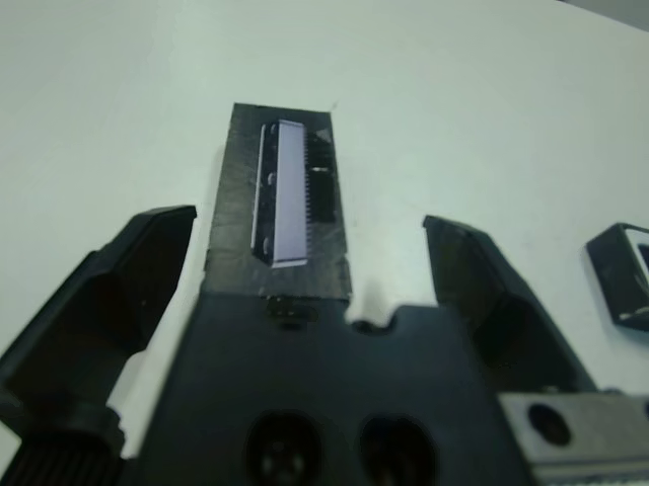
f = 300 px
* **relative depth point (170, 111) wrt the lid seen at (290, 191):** 7.0 centimetres.
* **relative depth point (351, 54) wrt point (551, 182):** 6.9 centimetres.
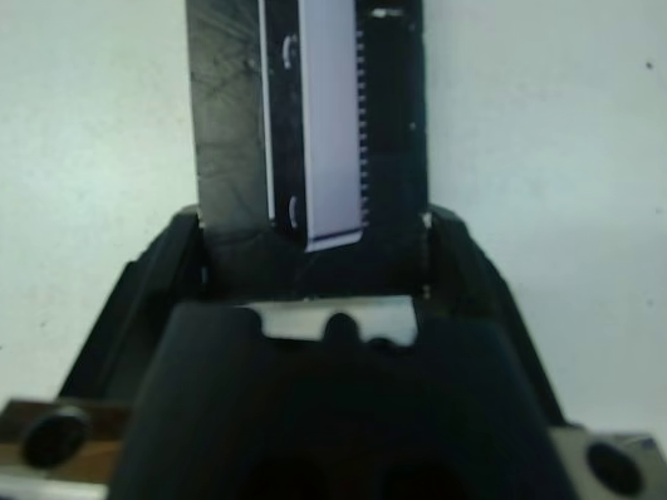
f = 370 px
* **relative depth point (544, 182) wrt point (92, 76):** 2.5 centimetres.
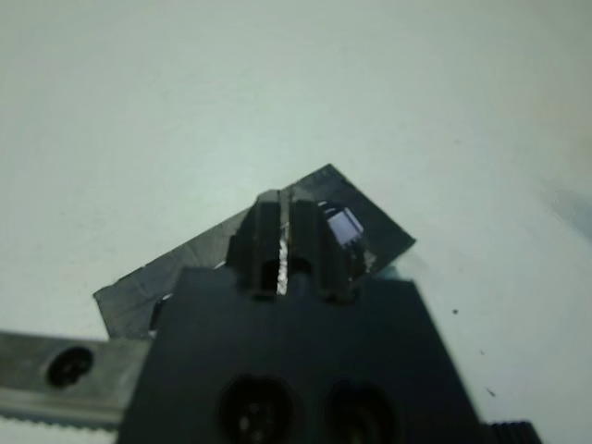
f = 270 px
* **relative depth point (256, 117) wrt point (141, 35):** -4.6 centimetres.
